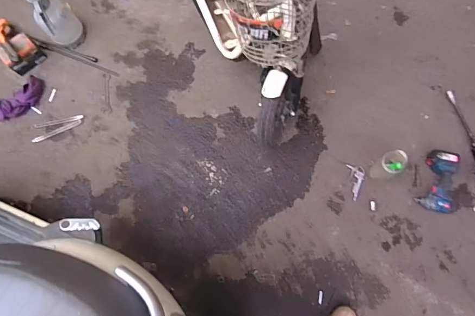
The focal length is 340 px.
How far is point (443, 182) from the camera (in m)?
1.423
